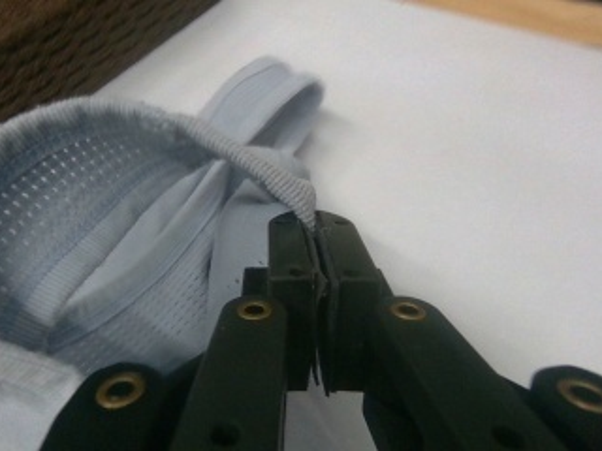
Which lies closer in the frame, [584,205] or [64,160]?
[64,160]

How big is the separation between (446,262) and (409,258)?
0.02 m

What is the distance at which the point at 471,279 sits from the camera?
0.703 ft

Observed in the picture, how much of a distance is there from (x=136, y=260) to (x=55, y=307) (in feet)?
0.12

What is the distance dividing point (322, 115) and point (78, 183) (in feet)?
0.59

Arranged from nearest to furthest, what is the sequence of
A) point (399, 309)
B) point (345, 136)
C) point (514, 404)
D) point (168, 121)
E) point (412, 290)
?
point (514, 404)
point (399, 309)
point (168, 121)
point (412, 290)
point (345, 136)

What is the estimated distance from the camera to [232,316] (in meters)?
0.07

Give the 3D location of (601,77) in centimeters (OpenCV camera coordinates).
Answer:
(20.2, -10.0, 29.3)

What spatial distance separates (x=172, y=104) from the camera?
30.4cm

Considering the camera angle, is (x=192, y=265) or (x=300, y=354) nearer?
(x=300, y=354)

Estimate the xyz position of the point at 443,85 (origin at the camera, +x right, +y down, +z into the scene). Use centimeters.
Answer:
(10.0, -10.0, 29.9)

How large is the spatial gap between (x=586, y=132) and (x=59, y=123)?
29.1 cm

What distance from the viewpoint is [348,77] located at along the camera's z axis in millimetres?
309

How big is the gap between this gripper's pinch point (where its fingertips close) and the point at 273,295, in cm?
3.5

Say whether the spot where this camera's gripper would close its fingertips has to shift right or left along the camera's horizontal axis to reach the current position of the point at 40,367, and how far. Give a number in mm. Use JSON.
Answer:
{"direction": "left", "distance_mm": 57}

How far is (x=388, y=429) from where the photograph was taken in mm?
69

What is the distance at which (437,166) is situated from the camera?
0.26 metres

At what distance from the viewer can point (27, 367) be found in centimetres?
8.5

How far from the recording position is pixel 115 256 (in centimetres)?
16.6

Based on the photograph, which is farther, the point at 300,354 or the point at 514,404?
the point at 300,354

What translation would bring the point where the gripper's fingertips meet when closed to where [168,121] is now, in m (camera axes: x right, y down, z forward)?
(-0.045, -0.043, 0.026)

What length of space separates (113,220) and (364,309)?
0.416 ft

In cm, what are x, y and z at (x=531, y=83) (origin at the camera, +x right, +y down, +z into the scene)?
(15.8, -9.8, 29.4)

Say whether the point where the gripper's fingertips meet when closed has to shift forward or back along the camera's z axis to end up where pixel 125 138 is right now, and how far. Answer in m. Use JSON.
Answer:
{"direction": "forward", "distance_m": 0.038}

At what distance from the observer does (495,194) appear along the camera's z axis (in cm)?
24.3

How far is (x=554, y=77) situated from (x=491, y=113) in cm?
5.9

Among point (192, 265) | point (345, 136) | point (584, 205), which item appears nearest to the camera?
point (192, 265)
